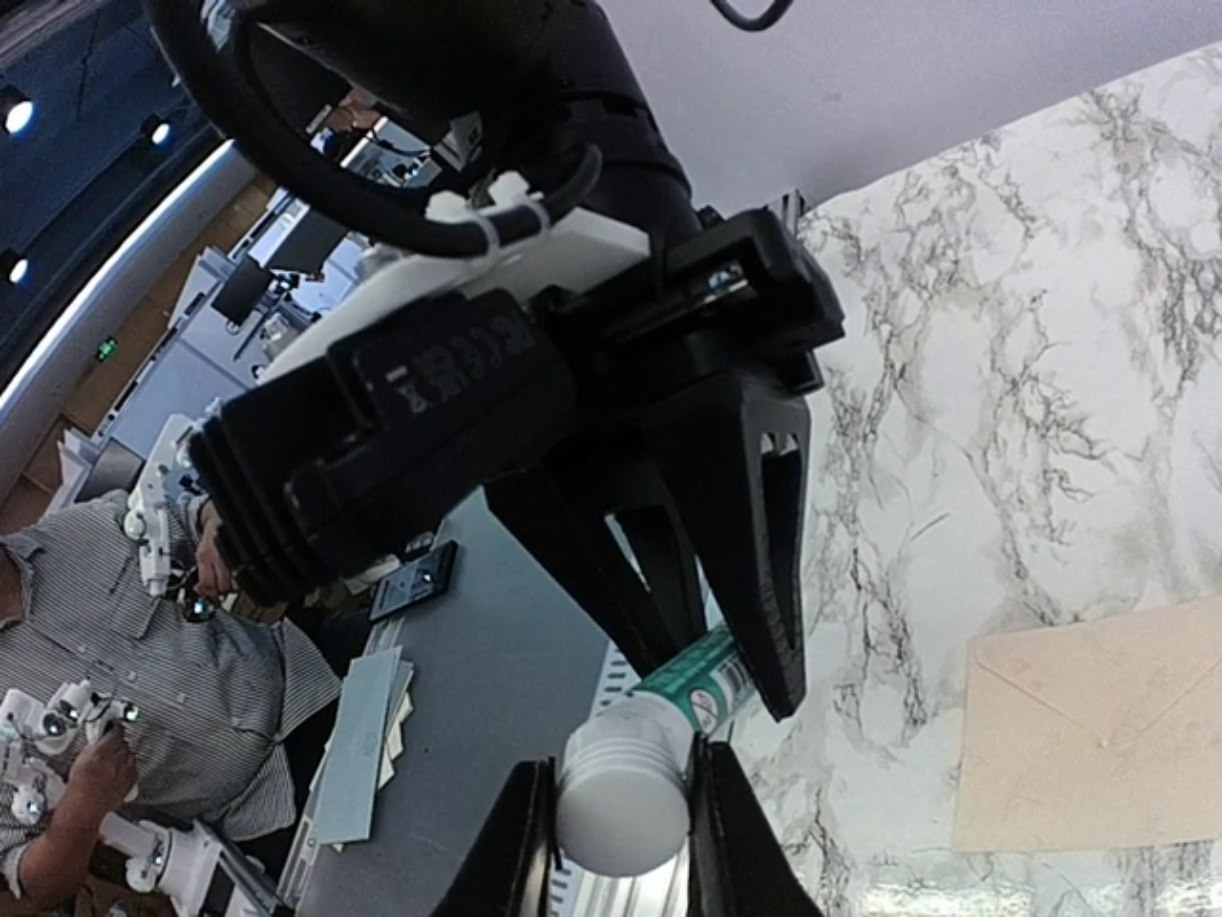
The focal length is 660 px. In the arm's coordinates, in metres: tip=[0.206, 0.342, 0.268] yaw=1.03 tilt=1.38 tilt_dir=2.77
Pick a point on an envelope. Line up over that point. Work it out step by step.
Envelope: at (1093, 726)
Where the gripper would land: (602, 788)
Gap right in the picture ≈ 0.083 m
Gap up in the picture ≈ 0.051 m
Picture right, in the arm's axes = (cos(yaw), sin(yaw)) = (cos(1.03), sin(1.03)) = (0.515, 0.857)
Picture up, in the arm's axes = (-sin(yaw), cos(yaw)) = (-0.857, 0.515)
Move = gap right × picture right + gap up × picture up = 0.083 × (0.515, 0.857) + 0.051 × (-0.857, 0.515) = (-0.001, 0.097) m
New position = tip + move = (0.206, 0.342) + (-0.001, 0.097) = (0.205, 0.439) m
Length of the move = √((-0.001)² + 0.097²) = 0.097 m
Lined up already (within 0.02 m)? 0.097 ≥ 0.02, so no
